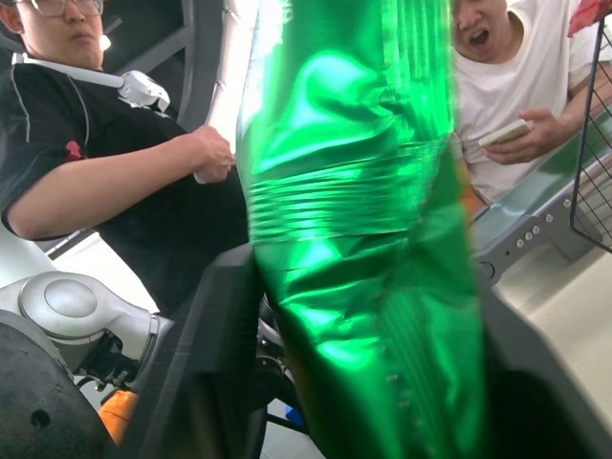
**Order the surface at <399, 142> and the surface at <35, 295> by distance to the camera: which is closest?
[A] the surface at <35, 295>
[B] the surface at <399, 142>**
[B] the surface at <399, 142>

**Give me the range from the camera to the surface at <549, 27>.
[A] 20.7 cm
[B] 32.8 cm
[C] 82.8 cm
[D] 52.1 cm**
[C] 82.8 cm

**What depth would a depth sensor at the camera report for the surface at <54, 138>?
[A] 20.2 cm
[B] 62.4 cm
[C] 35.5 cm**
[B] 62.4 cm

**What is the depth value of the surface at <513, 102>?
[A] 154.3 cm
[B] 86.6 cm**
[B] 86.6 cm

